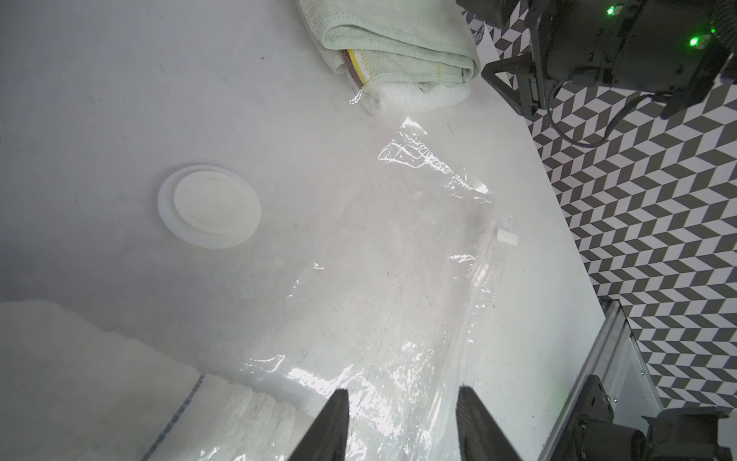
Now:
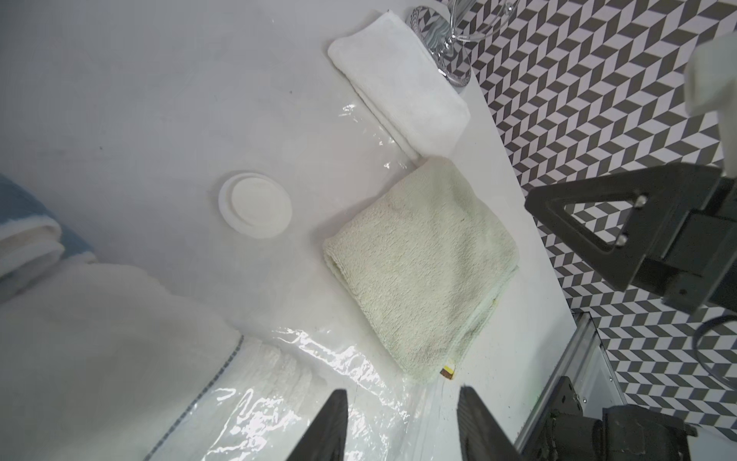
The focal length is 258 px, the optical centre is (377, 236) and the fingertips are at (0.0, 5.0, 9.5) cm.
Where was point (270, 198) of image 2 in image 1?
[228, 196]
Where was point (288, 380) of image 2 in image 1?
[261, 431]
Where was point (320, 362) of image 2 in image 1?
[309, 392]
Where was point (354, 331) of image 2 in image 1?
[351, 349]
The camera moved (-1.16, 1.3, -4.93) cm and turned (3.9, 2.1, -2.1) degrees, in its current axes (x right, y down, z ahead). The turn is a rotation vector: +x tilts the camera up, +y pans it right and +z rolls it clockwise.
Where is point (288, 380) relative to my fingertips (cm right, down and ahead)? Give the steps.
Match in image 1: (261, 431)
Lens distortion: small
With the camera's turn undone = (261, 431) rotated by (-3.9, -2.1, 2.1) degrees = (234, 459)
Disparity in y = 459 − 380 = 79 px
Pixels from centre = 459 − 236 = 223 px
Depth = (focal length × move down − pixels from centre × move ahead) / disparity = (258 × 1.3 − 223 × (-4.93)) / 79 = (335.4 − (-1099.39)) / 79 = 1434.79 / 79 = 18.2 cm
Right of the camera ≈ -6.4 cm
Down from the camera ≈ 9.5 cm
Offset = (right, down, depth) − fingertips = (-6.4, 9.5, 18.2) − (0.0, 5.0, 9.5) = (-6.4, 4.5, 8.7) cm
Between the fingers? no
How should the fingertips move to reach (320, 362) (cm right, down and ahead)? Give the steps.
Match in image 1: (309, 392)
Lens distortion: small
With the camera's turn undone = (309, 392) rotated by (-3.9, -2.1, 2.1) degrees = (289, 416)
Disparity in y = 416 − 362 = 54 px
Pixels from centre = 416 − 236 = 180 px
Depth = (focal length × move down − pixels from centre × move ahead) / disparity = (258 × 1.3 − 180 × (-4.93)) / 54 = (335.4 − (-887.4)) / 54 = 1222.8 / 54 = 22.6 cm
Right of the camera ≈ -5.1 cm
Down from the camera ≈ 10.3 cm
Offset = (right, down, depth) − fingertips = (-5.1, 10.3, 22.6) − (0.0, 5.0, 9.5) = (-5.1, 5.3, 13.1) cm
Between the fingers? no
